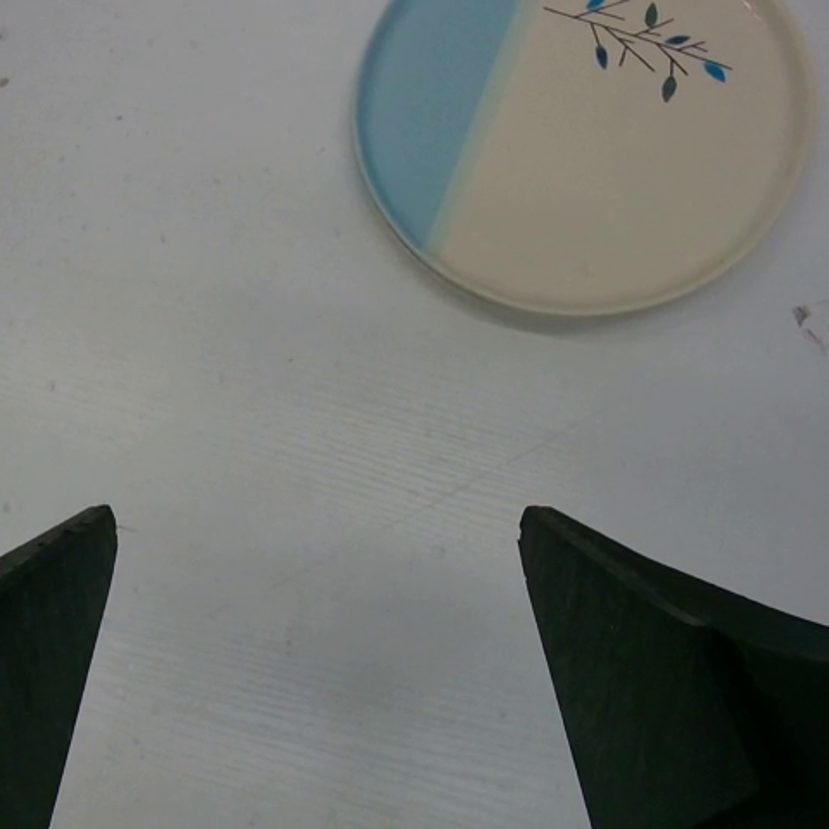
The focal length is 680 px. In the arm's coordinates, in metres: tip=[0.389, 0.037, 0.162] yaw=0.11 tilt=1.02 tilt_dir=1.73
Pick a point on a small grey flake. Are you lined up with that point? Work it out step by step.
Small grey flake: pixel (803, 316)
Where the gripper would land, going straight down: (350, 533)
Gap right in the image ≈ 0.216 m
Gap up in the image ≈ 0.098 m
Image right, in the arm's axes = (cos(yaw), sin(yaw)) = (cos(0.11), sin(0.11)) = (0.994, 0.110)
Image up, in the arm's axes = (-sin(yaw), cos(yaw)) = (-0.110, 0.994)
Move = gap right × image right + gap up × image up = 0.216 × (0.994, 0.110) + 0.098 × (-0.110, 0.994) = (0.204, 0.121) m
Goal = tip + move = (0.389, 0.037) + (0.204, 0.121) = (0.593, 0.158) m
Distance to move = √(0.204² + 0.121²) = 0.237 m
Lined up (within 0.02 m)? 0.237 ≥ 0.02, so no
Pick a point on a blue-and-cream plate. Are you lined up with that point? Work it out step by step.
Blue-and-cream plate: pixel (591, 156)
Where the gripper would land, going straight down: (350, 533)
Gap right in the image ≈ 0.123 m
Gap up in the image ≈ 0.181 m
Image right, in the arm's axes = (cos(yaw), sin(yaw)) = (cos(0.11), sin(0.11)) = (0.994, 0.110)
Image up, in the arm's axes = (-sin(yaw), cos(yaw)) = (-0.110, 0.994)
Move = gap right × image right + gap up × image up = 0.123 × (0.994, 0.110) + 0.181 × (-0.110, 0.994) = (0.102, 0.193) m
Goal = tip + move = (0.389, 0.037) + (0.102, 0.193) = (0.491, 0.230) m
Distance to move = √(0.102² + 0.193²) = 0.218 m
Lined up (within 0.02 m)? 0.218 ≥ 0.02, so no
